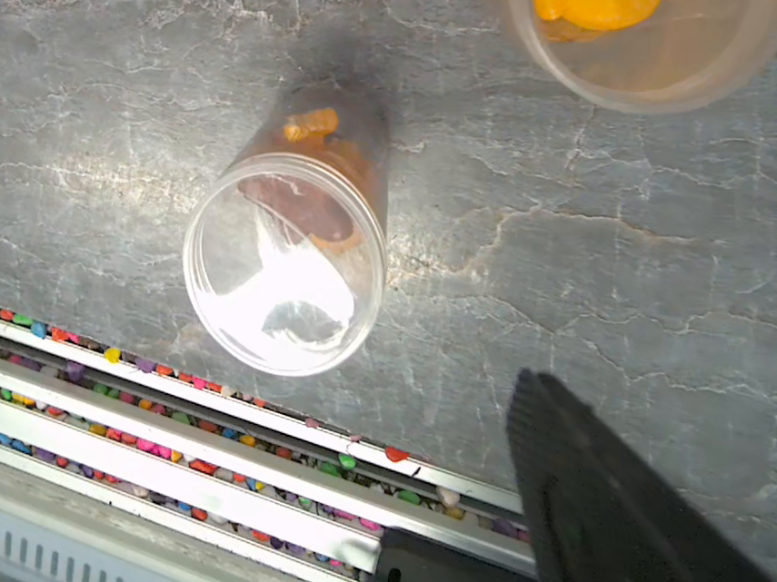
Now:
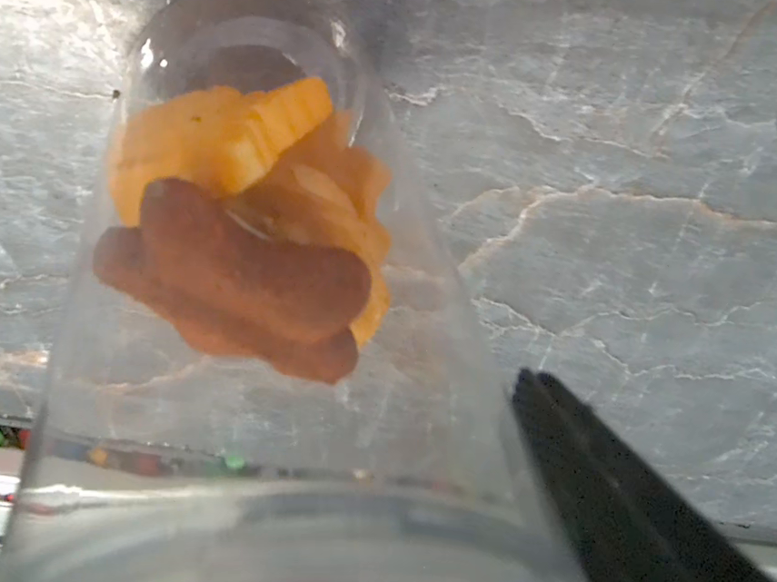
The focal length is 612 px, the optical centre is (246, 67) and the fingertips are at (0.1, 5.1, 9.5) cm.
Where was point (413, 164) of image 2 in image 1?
[417, 191]
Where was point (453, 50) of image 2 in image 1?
[427, 119]
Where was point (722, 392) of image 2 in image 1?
[723, 409]
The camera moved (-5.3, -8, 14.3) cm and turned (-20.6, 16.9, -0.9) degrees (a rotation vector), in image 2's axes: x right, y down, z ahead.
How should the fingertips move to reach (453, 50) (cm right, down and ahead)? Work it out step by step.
Match in image 1: (427, 119)
Lens distortion: small
Corrected for the turn = (427, 119) rotated by (20.6, -16.9, 0.9) degrees = (243, -103)
Parallax in x = 243 - 453 = -210 px
Pixels from centre = 243 - 246 = -3 px
Depth = (focal length · move right - pixels from centre · move ahead) / parallax = (612 · (-5.3) - (-3) · 14.3) / (-210) = (-3243.6 - (-42.9)) / (-210) = -3200.7 / (-210) = 15.2 cm
Right of the camera = (x - centre x) · depth / focal length = (453 - 246) · 15.2 / 612 = 5.1 cm
Down from the camera = (y - centre y) · depth / focal length = (50 - 67) · 15.2 / 612 = -0.4 cm
From the fingertips = (right, down, depth) - fingertips = (5.1, -0.4, 15.2) - (0.1, 5.1, 9.5) = (5.0, -5.5, 5.7) cm
Would the fingertips close on that exact spot? no
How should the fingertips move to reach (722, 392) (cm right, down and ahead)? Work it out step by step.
Match in image 1: (723, 409)
Lens distortion: small
Corrected for the turn = (723, 409) rotated by (20.6, -16.9, 0.9) degrees = (445, 135)
Parallax in x = 445 - 722 = -277 px
Pixels from centre = 445 - 246 = 199 px
Depth = (focal length · move right - pixels from centre · move ahead) / parallax = (612 · (-5.3) - 199 · 14.3) / (-277) = (-3243.6 - 2845.7) / (-277) = -6089.3 / (-277) = 22.0 cm
Right of the camera ≈ 17.1 cm
Down from the camera ≈ 10.9 cm
From the fingertips = (right, down, depth) - fingertips = (17.1, 10.9, 22.0) - (0.1, 5.1, 9.5) = (17.0, 5.8, 12.5) cm
Would the fingertips close on that exact spot? no
